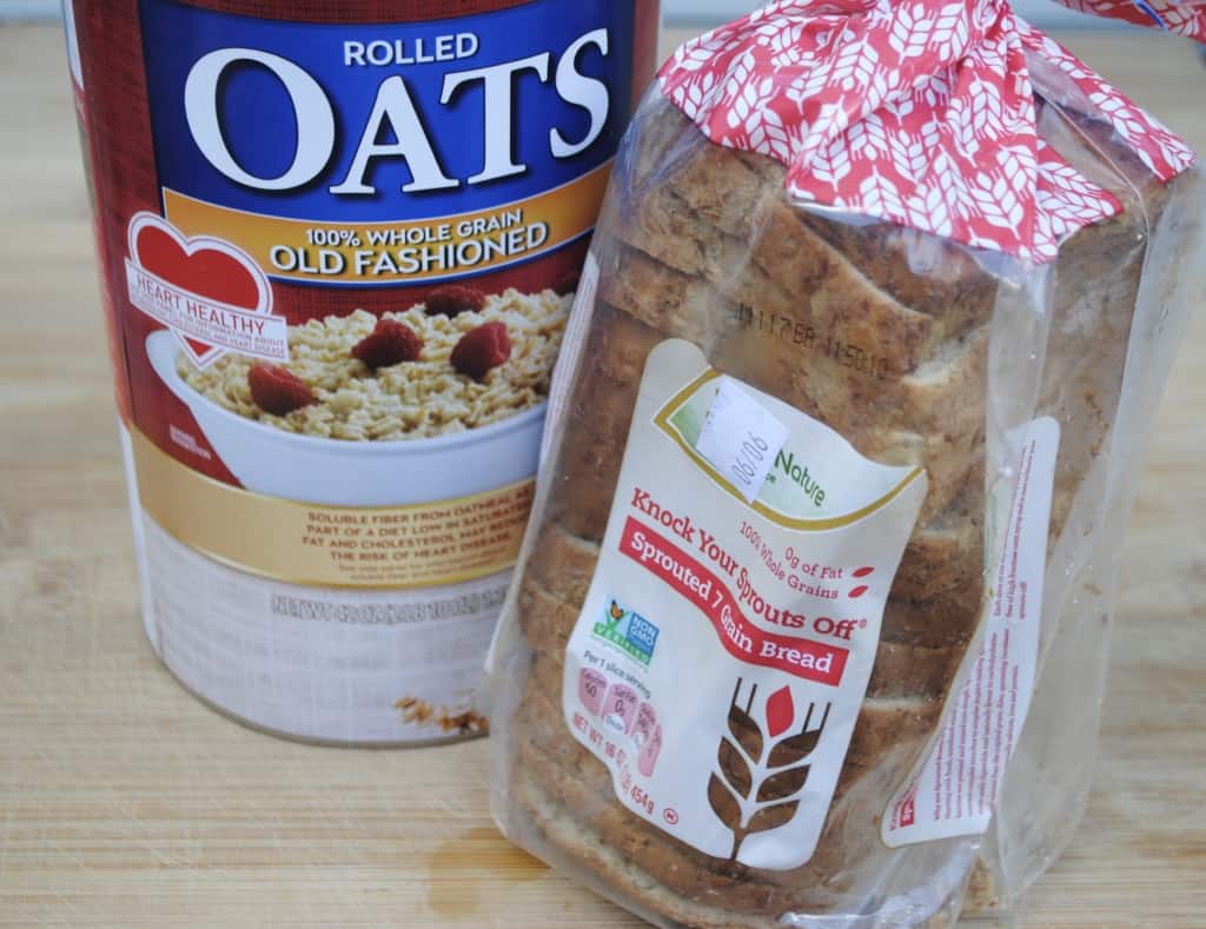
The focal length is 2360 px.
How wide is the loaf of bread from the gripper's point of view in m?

That'd be about 0.119 m.

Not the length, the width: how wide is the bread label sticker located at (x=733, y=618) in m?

I'd put it at 0.066 m.

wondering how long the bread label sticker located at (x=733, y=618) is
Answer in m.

That's around 0.107 m.

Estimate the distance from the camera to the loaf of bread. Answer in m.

Roughly 0.502 m from the viewpoint.

